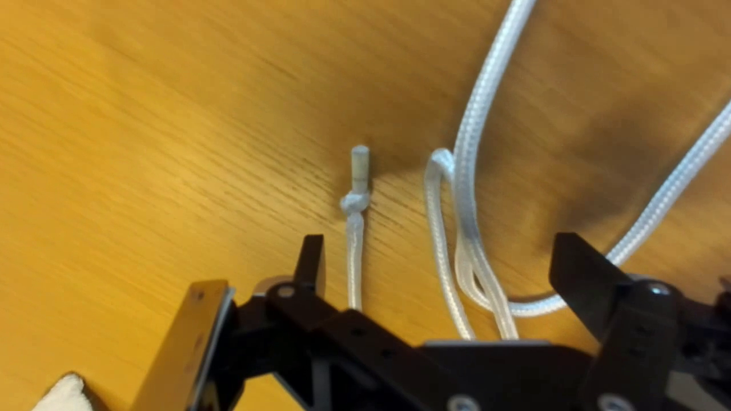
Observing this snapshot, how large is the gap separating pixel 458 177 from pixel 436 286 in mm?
55

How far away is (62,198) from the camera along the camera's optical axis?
19.1cm

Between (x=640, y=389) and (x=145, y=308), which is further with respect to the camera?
(x=145, y=308)

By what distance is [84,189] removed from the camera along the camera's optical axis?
7.39 inches

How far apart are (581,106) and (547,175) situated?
0.027m

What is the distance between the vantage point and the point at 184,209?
0.185 m

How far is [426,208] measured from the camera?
16.9 centimetres

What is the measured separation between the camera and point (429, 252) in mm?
178

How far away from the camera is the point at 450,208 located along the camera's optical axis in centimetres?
16.8

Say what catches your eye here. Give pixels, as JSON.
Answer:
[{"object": "rope", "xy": [473, 125]}]

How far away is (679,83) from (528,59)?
0.164ft

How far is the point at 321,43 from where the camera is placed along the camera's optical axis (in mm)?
149

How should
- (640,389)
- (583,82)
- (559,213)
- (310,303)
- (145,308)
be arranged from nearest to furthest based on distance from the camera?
(640,389) < (310,303) < (583,82) < (559,213) < (145,308)

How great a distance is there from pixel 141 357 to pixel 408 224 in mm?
168

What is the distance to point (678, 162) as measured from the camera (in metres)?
0.150

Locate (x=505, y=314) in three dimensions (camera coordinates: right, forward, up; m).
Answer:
(0.059, 0.179, -0.046)

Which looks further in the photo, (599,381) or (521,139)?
(521,139)

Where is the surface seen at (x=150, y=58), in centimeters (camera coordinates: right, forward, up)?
(-8.2, 15.9, 5.6)
